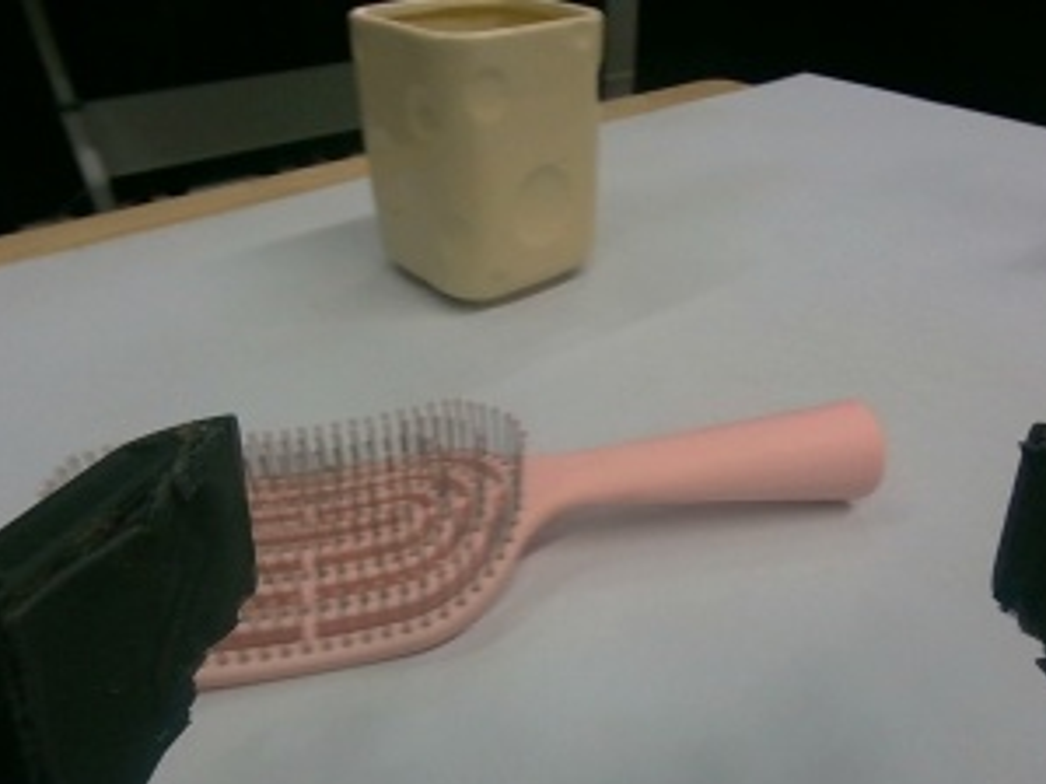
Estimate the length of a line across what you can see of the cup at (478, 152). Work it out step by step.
Actual size ≈ 9.6 cm
Endpoints: (369, 152), (596, 152)
Size in the image = 596 - 369 = 227 px
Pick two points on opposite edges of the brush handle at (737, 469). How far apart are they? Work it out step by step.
Actual size ≈ 10.4 cm
Endpoints: (533, 507), (884, 443)
Size in the image = √((884 - 533)² + (507 - 443)²) = 357 px
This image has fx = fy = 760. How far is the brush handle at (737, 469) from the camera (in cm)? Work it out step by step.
Distance from the camera = focal length · actual size / size in the image = 760 · 10.4 / 357 = 22.1 cm
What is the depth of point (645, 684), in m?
0.186
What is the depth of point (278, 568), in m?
0.204
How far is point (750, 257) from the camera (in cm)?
37.8
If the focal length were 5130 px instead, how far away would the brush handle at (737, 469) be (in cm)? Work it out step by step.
Distance from the camera = focal length · actual size / size in the image = 5130 · 10.4 / 357 = 149.4 cm
